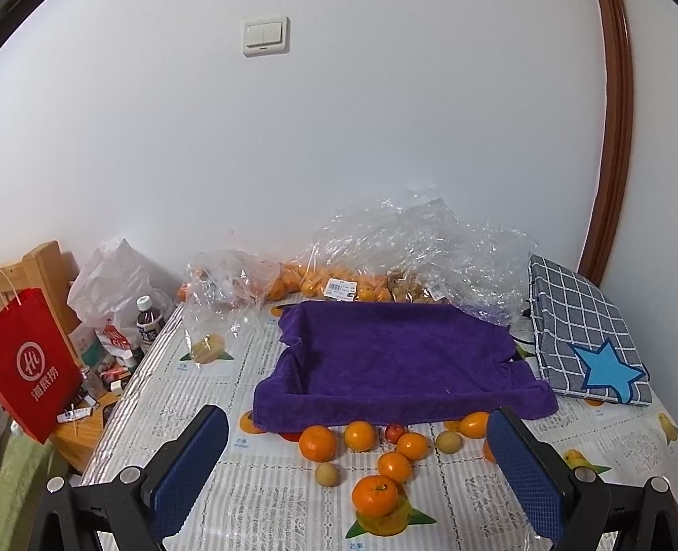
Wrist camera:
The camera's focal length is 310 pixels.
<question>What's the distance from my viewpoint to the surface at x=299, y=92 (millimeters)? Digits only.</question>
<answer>533</answer>
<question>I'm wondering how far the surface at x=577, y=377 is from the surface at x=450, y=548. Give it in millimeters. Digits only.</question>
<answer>324</answer>
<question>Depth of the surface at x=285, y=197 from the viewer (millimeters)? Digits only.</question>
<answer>625</answer>
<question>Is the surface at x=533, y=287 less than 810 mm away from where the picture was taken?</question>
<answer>yes</answer>
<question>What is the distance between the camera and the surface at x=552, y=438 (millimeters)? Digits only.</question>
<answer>283</answer>
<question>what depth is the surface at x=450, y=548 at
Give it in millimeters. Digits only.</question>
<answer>187</answer>
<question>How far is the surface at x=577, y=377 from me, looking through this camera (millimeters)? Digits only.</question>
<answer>349</answer>
